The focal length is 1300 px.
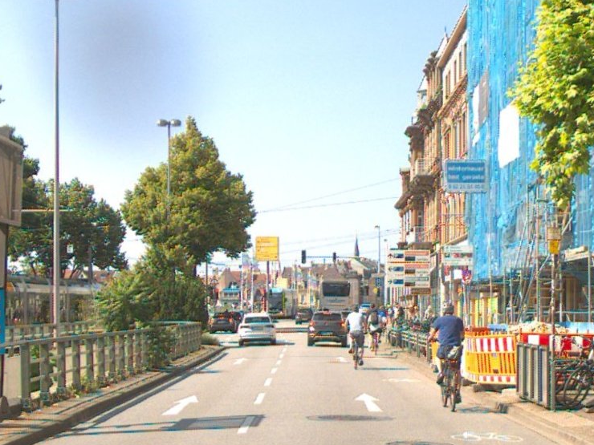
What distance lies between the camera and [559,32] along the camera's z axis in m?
18.1

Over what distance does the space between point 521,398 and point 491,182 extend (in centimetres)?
2254

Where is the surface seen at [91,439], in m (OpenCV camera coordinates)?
(-2.73, 2.77, 17.26)

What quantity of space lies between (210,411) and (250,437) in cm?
510

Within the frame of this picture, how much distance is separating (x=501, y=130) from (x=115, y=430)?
83.4 ft

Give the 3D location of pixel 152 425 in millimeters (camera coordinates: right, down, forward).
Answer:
(-2141, 2878, 19201)

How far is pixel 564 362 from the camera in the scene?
22.3 metres

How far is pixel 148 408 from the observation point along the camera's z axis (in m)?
22.8

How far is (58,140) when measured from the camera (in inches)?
1861

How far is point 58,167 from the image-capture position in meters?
47.2

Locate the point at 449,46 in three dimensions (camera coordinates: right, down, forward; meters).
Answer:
(8.74, -9.50, 74.31)

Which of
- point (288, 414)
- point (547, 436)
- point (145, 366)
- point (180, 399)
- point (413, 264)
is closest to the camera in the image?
point (547, 436)

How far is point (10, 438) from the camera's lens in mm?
16532

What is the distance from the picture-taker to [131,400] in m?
25.4

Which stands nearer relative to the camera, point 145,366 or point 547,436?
point 547,436

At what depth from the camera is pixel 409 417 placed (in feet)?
65.0

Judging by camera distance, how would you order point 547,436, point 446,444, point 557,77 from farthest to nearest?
point 557,77
point 547,436
point 446,444

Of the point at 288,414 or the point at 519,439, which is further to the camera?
the point at 288,414

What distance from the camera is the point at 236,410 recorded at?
21.3m

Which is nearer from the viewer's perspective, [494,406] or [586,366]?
[586,366]

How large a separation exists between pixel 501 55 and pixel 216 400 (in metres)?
20.7

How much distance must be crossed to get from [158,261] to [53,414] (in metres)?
46.5

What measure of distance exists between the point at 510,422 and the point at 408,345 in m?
29.8
